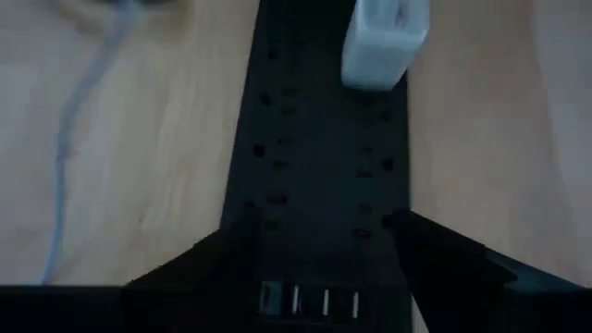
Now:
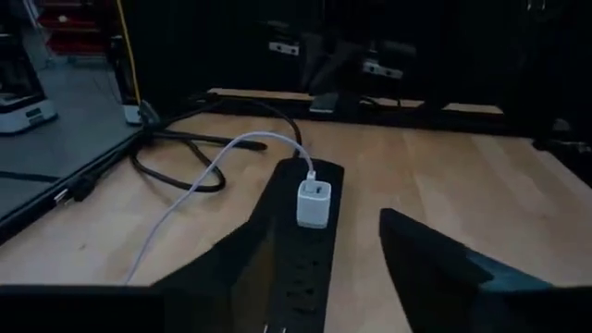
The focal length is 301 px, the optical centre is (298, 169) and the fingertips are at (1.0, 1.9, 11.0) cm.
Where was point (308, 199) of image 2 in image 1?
[377, 43]
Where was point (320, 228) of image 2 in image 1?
[387, 92]
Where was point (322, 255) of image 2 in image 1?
[394, 146]
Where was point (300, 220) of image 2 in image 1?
[351, 77]
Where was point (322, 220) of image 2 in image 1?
[393, 77]
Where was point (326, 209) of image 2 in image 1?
[409, 59]
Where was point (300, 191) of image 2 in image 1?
[361, 17]
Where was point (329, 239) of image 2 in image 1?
[401, 110]
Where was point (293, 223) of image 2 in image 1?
[336, 81]
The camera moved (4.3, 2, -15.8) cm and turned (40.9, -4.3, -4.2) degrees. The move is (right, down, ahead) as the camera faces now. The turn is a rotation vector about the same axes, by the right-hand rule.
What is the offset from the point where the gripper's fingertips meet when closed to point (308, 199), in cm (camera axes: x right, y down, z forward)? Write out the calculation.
Same point in image 1: (377, 43)
Lens distortion: small
Without the rotation = (377, 43) rotated by (-40.9, 4.3, 4.2) degrees = (401, 275)
Shift in x = 401 − 308 = 93 px
Pixels from centre = 401 − 298 = 103 px
Depth = (focal length × move right − pixels from centre × move ahead) / shift = (301 × 4.3 − 103 × (-15.8)) / 93 = (1294.3 − (-1627.4)) / 93 = 2921.7 / 93 = 31.4 cm
Right of the camera = (x − centre x) × depth / focal length = (308 − 298) × 31.4 / 301 = 1.0 cm
Down from the camera = (y − centre y) × depth / focal length = (199 − 169) × 31.4 / 301 = 3.1 cm
From the fingertips = (right, down, depth) − fingertips = (1.0, 3.1, 31.4) − (1.0, 1.9, 11.0) = (0.0, 1.2, 20.4) cm
Between the fingers? no
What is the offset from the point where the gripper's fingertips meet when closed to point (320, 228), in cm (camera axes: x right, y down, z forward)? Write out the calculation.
Same point in image 1: (387, 92)
Lens distortion: small
Without the rotation = (387, 92) rotated by (-40.9, 4.3, 4.2) degrees = (420, 329)
Shift in y = 329 − 228 = 101 px
Pixels from centre = 329 − 169 = 160 px
Depth = (focal length × move down − pixels from centre × move ahead) / shift = (301 × 2 − 160 × (-15.8)) / 101 = (602 − (-2528)) / 101 = 3130 / 101 = 31.0 cm
Right of the camera = (x − centre x) × depth / focal length = (320 − 298) × 31.0 / 301 = 2.3 cm
Down from the camera = (y − centre y) × depth / focal length = (228 − 169) × 31.0 / 301 = 6.1 cm
From the fingertips = (right, down, depth) − fingertips = (2.3, 6.1, 31.0) − (1.0, 1.9, 11.0) = (1.3, 4.2, 20.0) cm
Between the fingers? no
